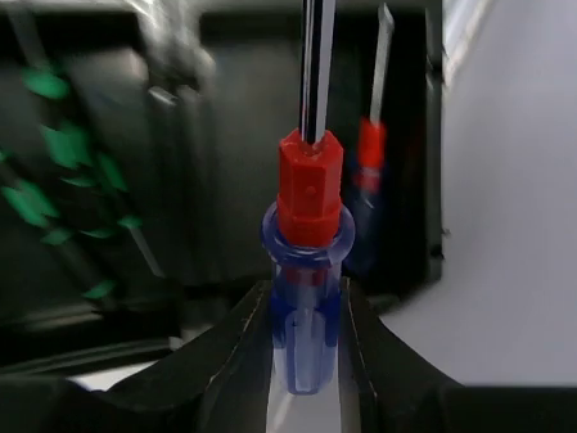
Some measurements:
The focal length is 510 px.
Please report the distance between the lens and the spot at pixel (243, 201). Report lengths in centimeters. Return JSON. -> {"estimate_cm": 23}
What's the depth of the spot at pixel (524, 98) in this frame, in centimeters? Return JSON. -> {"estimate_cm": 27}
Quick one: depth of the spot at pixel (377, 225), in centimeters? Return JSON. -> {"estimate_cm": 28}
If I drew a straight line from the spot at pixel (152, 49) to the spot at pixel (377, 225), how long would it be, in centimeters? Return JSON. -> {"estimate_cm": 14}
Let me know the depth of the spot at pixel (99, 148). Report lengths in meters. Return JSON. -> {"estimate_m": 0.26}
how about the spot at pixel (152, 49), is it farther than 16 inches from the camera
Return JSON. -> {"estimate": false}
